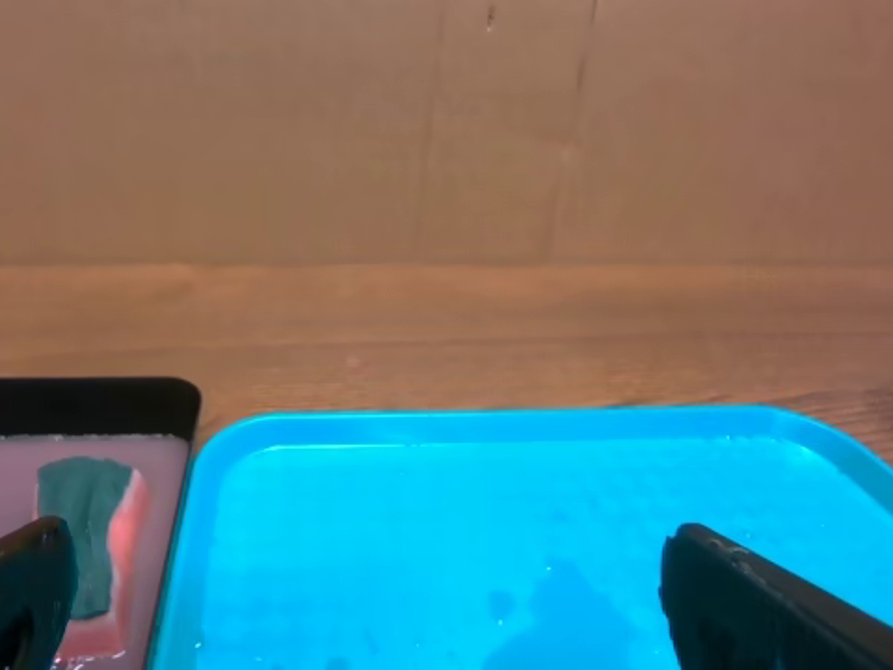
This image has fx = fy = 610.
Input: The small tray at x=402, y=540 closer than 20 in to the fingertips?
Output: yes
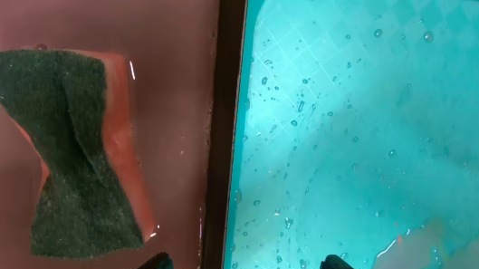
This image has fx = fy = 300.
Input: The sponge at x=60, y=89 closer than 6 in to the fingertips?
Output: yes
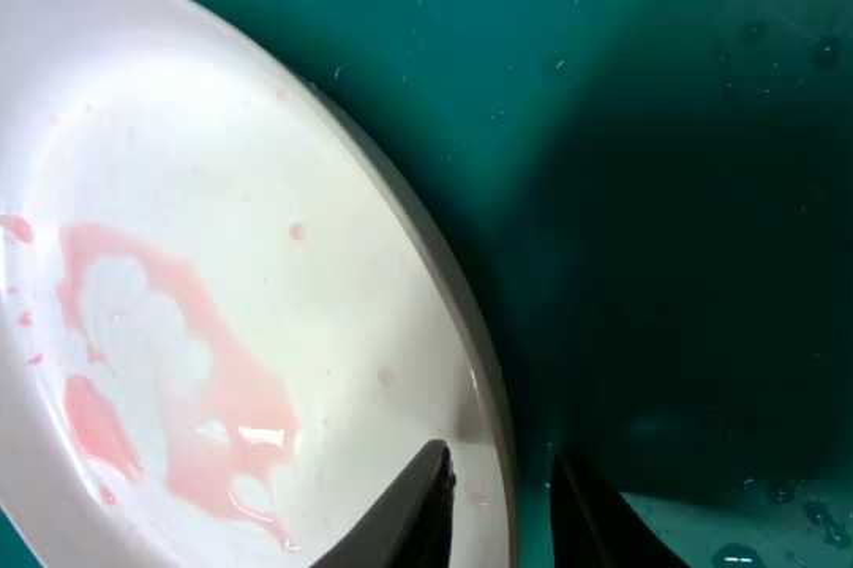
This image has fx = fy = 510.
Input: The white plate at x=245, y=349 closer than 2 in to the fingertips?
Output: no
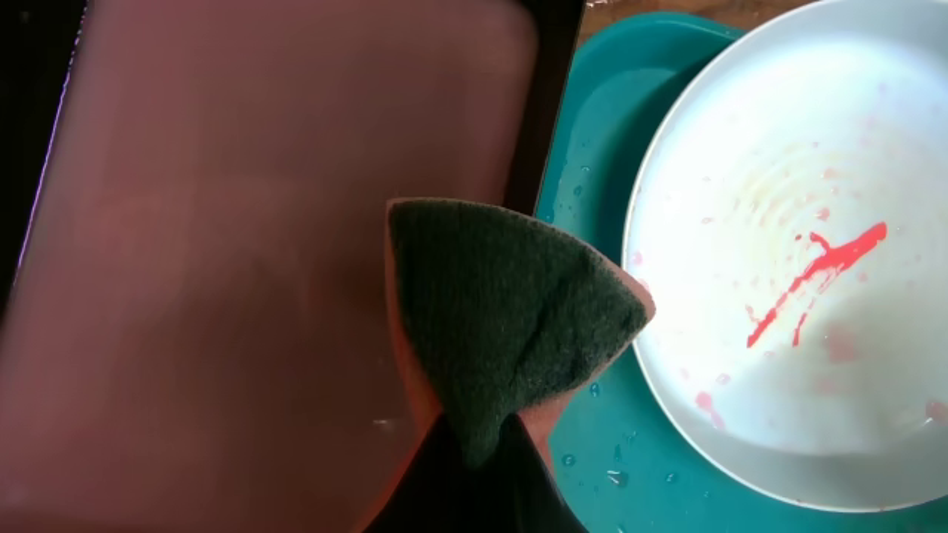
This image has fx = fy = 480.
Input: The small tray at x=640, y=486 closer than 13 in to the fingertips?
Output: yes
